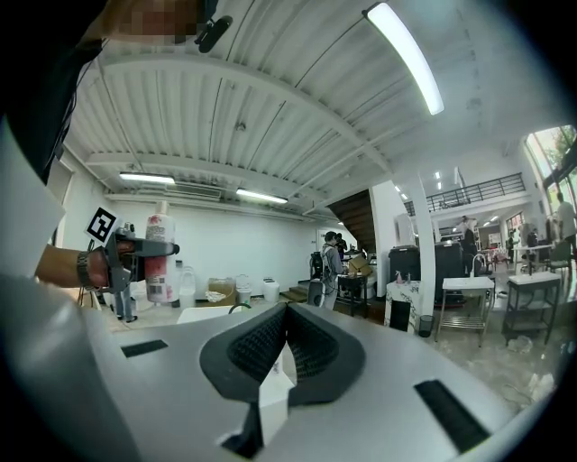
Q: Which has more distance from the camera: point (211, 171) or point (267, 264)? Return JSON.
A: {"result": "point (267, 264)"}
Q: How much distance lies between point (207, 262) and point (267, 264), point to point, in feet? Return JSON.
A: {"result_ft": 5.6}
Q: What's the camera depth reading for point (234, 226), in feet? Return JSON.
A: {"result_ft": 12.3}
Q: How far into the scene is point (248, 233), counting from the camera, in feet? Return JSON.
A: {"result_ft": 12.9}
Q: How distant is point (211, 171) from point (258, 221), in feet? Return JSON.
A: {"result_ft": 7.2}
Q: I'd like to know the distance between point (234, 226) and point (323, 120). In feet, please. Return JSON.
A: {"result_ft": 10.9}
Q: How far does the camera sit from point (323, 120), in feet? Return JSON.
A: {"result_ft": 4.1}
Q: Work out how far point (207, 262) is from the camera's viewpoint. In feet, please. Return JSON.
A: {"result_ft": 10.6}
